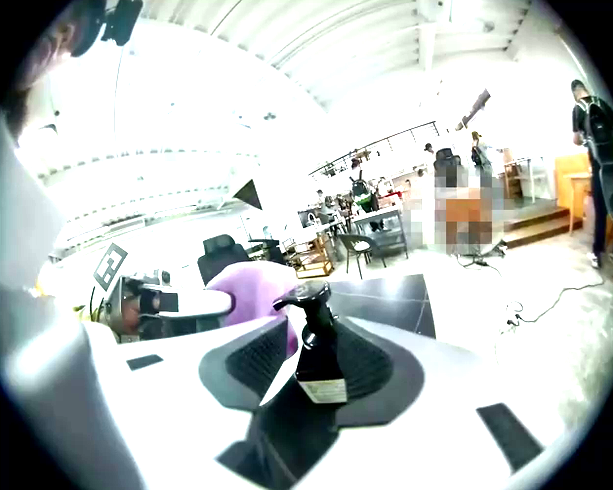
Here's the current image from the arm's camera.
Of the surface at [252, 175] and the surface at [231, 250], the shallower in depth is the surface at [231, 250].
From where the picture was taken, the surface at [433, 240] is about 1.8 m away.
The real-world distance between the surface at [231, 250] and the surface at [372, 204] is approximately 2.3 m.
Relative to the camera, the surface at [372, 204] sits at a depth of 2.4 m.
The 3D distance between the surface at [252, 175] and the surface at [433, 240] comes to 4.2 m.
